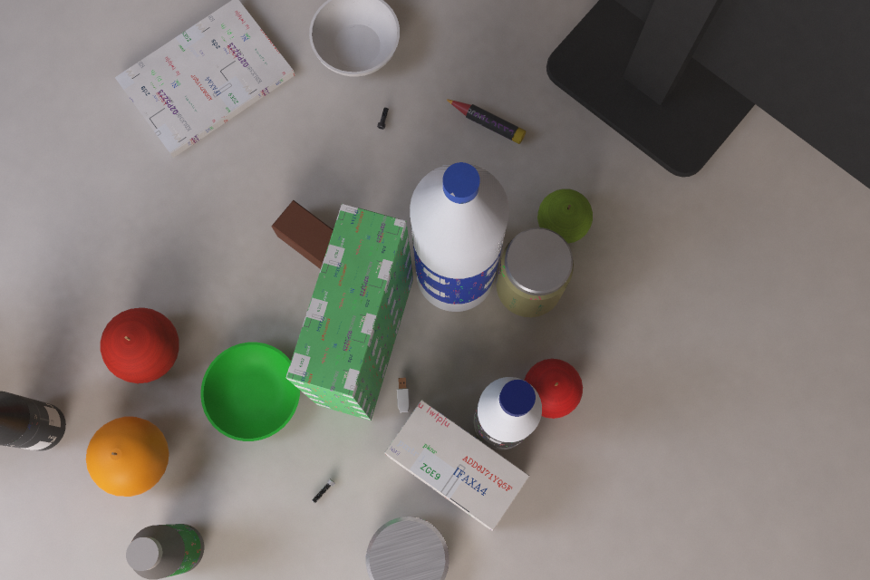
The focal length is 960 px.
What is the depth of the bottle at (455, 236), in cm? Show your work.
True size ≈ 8.0 cm
Opposite edges: (412, 236), (504, 236)
Apparent size = 504 − 412 = 92 px
Distance = focal length × true size / apparent size = 960 × 8.0 / 92 = 83.5 cm
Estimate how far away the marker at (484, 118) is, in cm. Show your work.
True size ≈ 10.0 cm
Opposite edges: (446, 99), (523, 137)
Apparent size = √((523 − 446)² + (137 − 99)²) = 86 px
Distance = focal length × true size / apparent size = 960 × 10.0 / 86 = 111.6 cm
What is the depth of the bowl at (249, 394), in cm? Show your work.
True size ≈ 10.6 cm
Opposite edges: (234, 345), (263, 438)
Apparent size = √((263 − 234)² + (438 − 345)²) = 97 px
Distance = focal length × true size / apparent size = 960 × 10.6 / 97 = 104.9 cm
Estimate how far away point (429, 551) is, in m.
0.974
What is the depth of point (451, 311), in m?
1.065
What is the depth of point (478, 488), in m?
0.952
